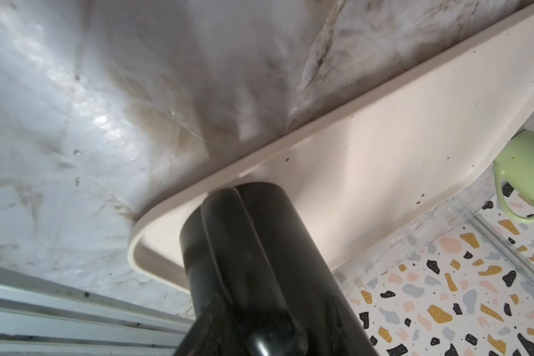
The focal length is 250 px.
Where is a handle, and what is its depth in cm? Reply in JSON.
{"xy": [275, 338], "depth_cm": 7.6}
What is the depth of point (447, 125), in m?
0.224
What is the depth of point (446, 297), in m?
0.742
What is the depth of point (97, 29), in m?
0.074
